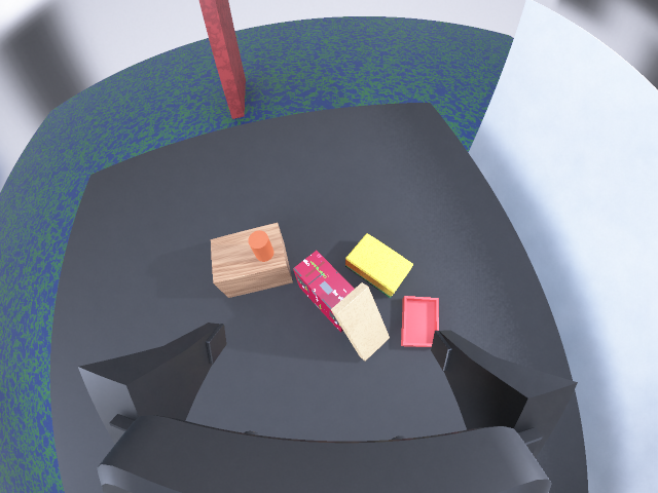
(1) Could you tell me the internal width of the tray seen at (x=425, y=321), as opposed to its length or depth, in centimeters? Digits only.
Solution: 4.8
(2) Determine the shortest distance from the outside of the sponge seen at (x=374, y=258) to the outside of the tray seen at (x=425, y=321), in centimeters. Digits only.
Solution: 1.6
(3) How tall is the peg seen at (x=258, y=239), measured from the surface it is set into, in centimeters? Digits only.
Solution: 3.9
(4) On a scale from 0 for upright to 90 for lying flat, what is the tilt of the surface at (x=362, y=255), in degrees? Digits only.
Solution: 90
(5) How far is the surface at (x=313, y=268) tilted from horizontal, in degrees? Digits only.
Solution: 0
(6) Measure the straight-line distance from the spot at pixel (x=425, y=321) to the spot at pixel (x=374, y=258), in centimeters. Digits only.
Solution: 12.6
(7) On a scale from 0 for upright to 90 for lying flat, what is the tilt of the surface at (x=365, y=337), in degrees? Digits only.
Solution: 32
